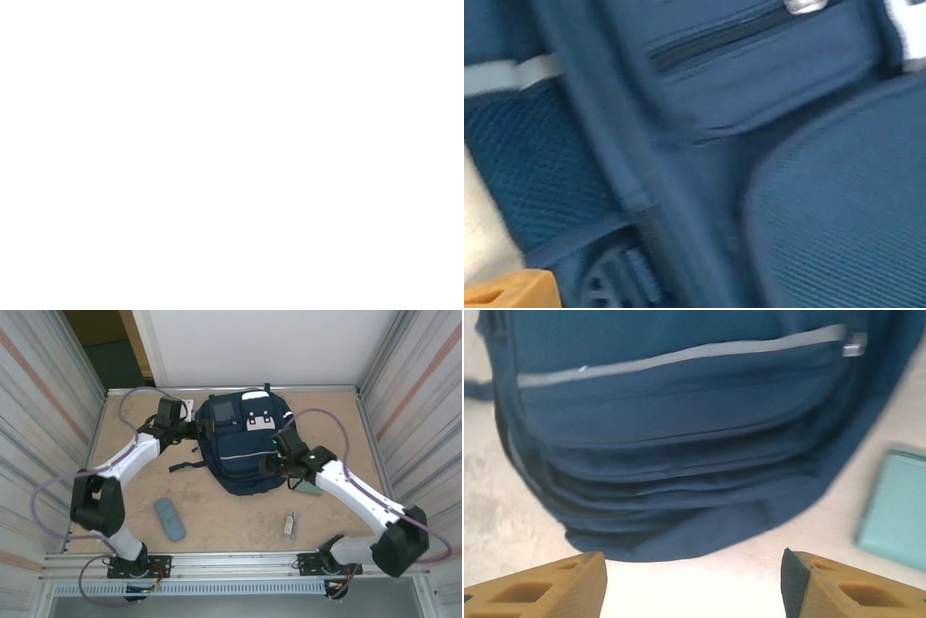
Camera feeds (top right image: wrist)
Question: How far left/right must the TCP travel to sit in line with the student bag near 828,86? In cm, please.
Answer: About 3.8 cm to the right, I think.

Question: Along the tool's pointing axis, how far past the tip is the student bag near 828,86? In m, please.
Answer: Looks like 0.150 m.

